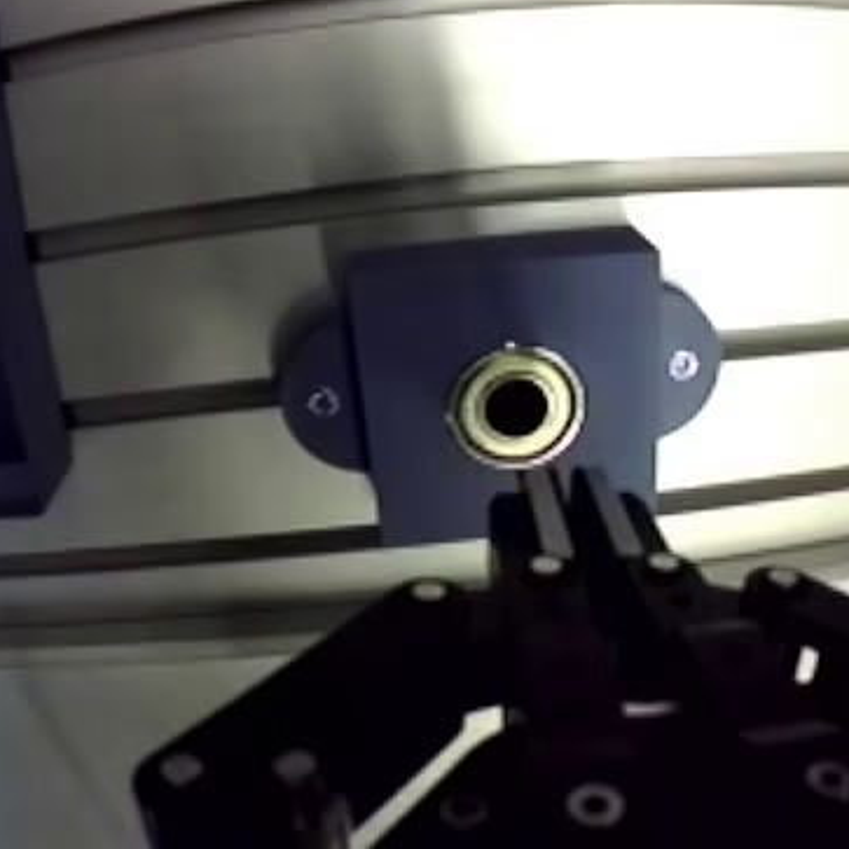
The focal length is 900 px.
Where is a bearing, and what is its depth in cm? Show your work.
Pixel: (473, 408)
Edges: (452, 406), (583, 406)
Apparent span = 583 - 452 = 131 px
Actual span ≈ 3.3 cm
Distance = focal length · actual span / apparent span = 900 · 3.3 / 131 = 22.7 cm
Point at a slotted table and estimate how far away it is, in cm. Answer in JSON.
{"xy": [822, 225], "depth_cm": 22.7}
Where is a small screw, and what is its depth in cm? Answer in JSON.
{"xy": [328, 398], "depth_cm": 23.6}
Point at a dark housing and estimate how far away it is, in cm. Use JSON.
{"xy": [590, 321], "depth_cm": 21.2}
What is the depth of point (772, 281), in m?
0.234
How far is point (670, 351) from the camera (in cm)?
23.2
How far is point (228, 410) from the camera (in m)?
0.248
